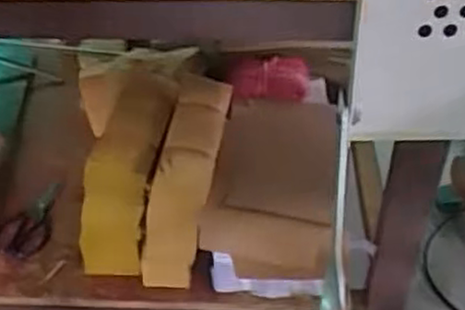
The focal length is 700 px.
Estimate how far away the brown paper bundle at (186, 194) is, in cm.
112.4
